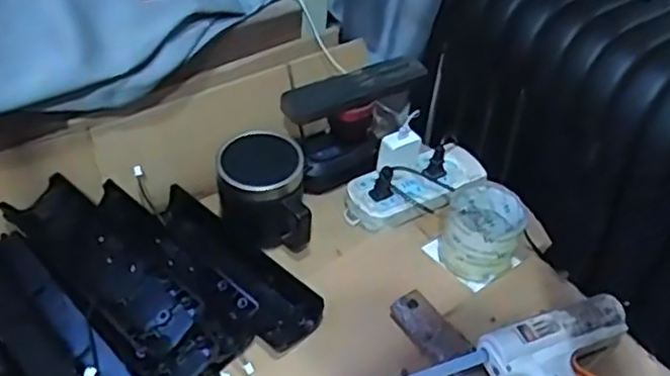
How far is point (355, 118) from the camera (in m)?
0.827
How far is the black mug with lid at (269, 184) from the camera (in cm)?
75.8
